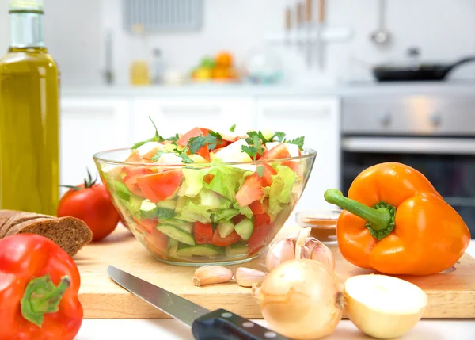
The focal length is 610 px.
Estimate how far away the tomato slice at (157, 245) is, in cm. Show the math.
Endpoints: (156, 229), (156, 257)
Actual size ≈ 4.2 cm
Size in the image = 257 - 229 = 28 px
Distance from the camera = focal length * actual size / size in the image = 610 * 4.2 / 28 = 91.5 cm
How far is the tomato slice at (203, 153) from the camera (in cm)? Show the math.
Endpoints: (197, 151), (209, 160)
Actual size ≈ 2.3 cm
Size in the image = sqrt((209 - 197)^2 + (160 - 151)^2) = 15 px
Distance from the camera = focal length * actual size / size in the image = 610 * 2.3 / 15 = 93.5 cm
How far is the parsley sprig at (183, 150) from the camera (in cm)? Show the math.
Endpoints: (154, 155), (222, 145)
Actual size ≈ 10.4 cm
Size in the image = sqrt((222 - 154)^2 + (155 - 145)^2) = 69 px
Distance from the camera = focal length * actual size / size in the image = 610 * 10.4 / 69 = 91.9 cm
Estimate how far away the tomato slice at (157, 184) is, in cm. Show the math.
Endpoints: (138, 186), (183, 175)
Actual size ≈ 6.4 cm
Size in the image = sqrt((183 - 138)^2 + (186 - 175)^2) = 46 px
Distance from the camera = focal length * actual size / size in the image = 610 * 6.4 / 46 = 84.9 cm
